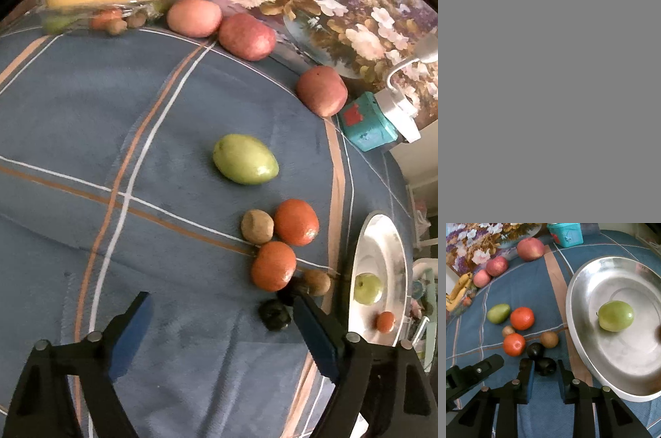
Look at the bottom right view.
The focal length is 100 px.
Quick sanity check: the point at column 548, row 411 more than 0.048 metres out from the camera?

yep

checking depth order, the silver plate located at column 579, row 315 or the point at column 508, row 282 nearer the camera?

The silver plate located at column 579, row 315.

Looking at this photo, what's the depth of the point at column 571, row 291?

Around 13.0 centimetres.

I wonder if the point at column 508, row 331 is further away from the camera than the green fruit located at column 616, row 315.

yep

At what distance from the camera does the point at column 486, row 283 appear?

28.0 centimetres.

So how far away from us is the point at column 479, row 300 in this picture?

I'd say 26.2 centimetres.

